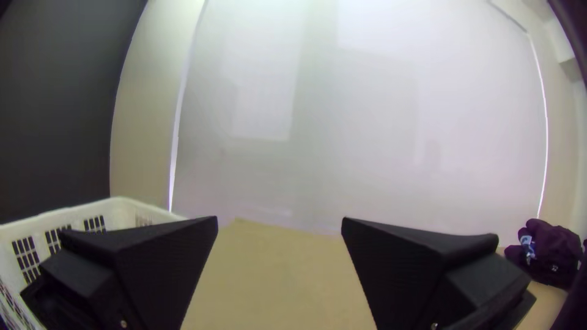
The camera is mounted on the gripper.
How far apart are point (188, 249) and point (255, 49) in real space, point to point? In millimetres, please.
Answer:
787 mm
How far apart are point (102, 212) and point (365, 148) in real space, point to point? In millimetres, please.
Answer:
849 mm
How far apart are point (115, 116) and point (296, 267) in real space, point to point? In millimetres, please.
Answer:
1210 mm
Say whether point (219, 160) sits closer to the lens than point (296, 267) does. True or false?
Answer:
false
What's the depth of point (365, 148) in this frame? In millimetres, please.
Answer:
627 mm
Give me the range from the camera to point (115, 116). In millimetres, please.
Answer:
915 mm
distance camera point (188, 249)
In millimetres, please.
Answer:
74 mm
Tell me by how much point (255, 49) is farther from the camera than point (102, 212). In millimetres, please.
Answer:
234 mm
